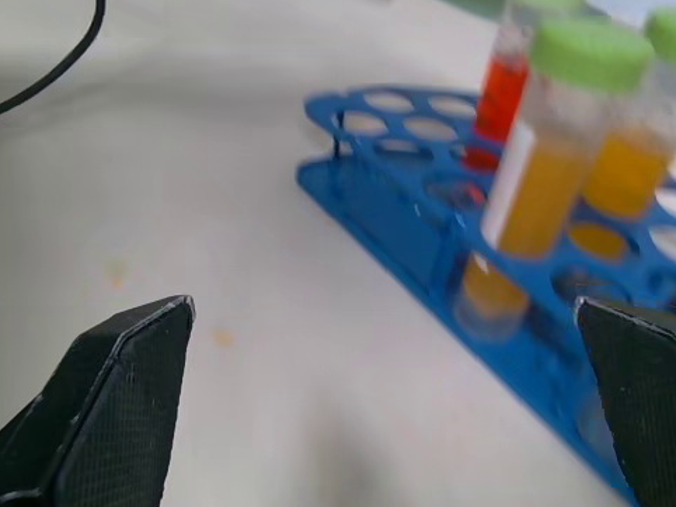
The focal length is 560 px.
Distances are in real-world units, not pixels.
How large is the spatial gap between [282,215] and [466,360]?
0.394ft

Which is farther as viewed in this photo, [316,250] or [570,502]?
[316,250]

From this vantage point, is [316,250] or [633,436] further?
[316,250]

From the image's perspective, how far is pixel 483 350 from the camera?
0.219 m

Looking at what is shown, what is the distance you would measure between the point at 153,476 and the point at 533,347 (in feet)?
0.574

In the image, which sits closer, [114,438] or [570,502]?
[114,438]

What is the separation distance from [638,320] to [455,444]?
0.395 ft

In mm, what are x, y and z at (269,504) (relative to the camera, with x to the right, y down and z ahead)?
(-21, 76, 163)

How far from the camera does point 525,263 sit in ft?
0.646

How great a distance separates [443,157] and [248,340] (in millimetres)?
120

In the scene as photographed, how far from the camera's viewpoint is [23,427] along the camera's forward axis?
5.9cm

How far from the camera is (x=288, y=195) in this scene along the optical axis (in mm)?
300

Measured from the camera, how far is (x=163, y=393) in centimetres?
8.3

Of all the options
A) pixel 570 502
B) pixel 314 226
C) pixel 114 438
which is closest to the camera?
pixel 114 438

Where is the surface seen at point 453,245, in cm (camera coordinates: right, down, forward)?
(4.5, -0.3, 21.7)

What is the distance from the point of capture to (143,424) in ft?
0.244

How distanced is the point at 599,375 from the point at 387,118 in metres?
0.211

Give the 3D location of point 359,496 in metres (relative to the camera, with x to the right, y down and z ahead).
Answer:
(0.007, 0.076, 0.168)

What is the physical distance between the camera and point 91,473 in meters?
0.060

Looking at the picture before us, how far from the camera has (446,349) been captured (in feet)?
0.735

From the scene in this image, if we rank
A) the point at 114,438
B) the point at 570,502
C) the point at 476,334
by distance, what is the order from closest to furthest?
the point at 114,438, the point at 570,502, the point at 476,334

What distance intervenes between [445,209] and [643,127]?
8.1 cm

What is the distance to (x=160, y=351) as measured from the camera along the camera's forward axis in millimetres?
83
